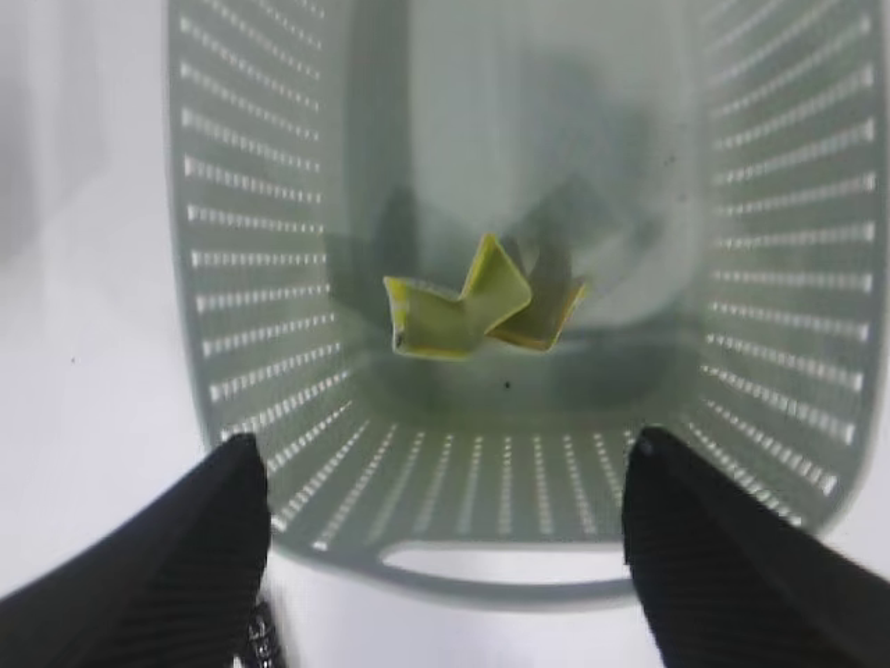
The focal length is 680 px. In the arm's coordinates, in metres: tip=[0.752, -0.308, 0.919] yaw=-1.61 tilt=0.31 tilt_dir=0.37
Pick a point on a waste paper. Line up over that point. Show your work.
Waste paper: pixel (473, 305)
Going straight down, the gripper lands at: (472, 351)
Gap right in the picture: about 0.000 m
Gap up in the picture: about 0.014 m
Picture right, in the arm's axes = (cos(yaw), sin(yaw)) = (cos(-1.61), sin(-1.61)) = (-0.039, -0.999)
Picture up, in the arm's axes = (-sin(yaw), cos(yaw)) = (0.999, -0.039)
Move = gap right * picture right + gap up * picture up = 0.000 * (-0.039, -0.999) + 0.014 * (0.999, -0.039) = (0.014, -0.001) m
Target = tip + move = (0.752, -0.308) + (0.014, -0.001) = (0.766, -0.309) m
Distance to move = sqrt(0.014^2 + (-0.001)^2) = 0.014 m
Lined up before the move (within 0.02 m)? 0.014 < 0.02, so yes
